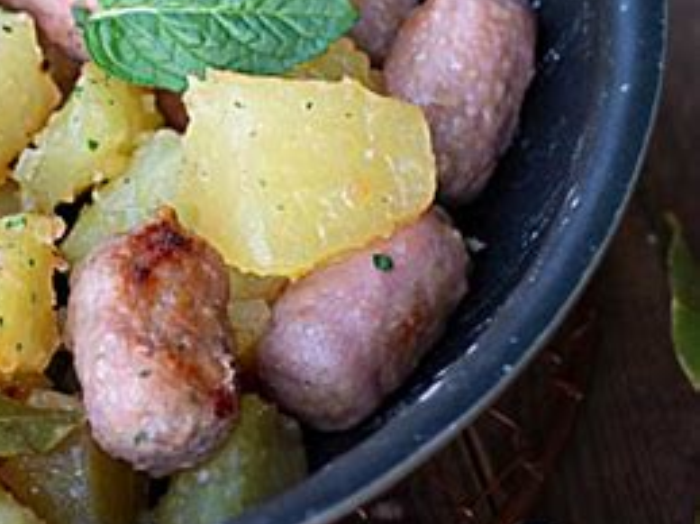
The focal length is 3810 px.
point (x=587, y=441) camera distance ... 70 cm
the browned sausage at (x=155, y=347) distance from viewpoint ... 61 cm
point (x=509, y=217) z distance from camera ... 67 cm
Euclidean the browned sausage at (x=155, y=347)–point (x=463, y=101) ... 9 cm
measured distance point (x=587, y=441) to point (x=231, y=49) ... 11 cm
